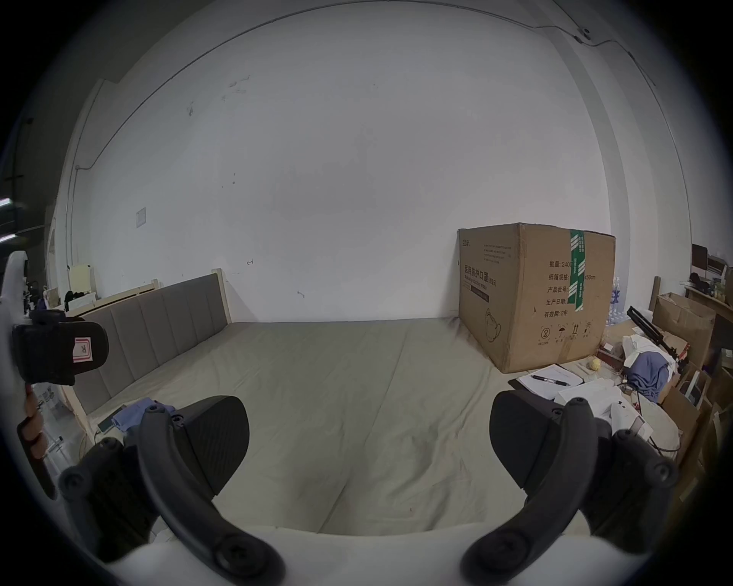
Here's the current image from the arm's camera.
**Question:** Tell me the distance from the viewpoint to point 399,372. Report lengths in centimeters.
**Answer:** 70.8

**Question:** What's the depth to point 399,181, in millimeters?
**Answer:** 1069

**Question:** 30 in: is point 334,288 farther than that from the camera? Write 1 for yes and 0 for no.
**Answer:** 1

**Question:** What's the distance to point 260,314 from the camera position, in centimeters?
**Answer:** 132.1

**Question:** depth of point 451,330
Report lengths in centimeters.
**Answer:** 100.3

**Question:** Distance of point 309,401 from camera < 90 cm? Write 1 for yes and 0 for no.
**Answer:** 1

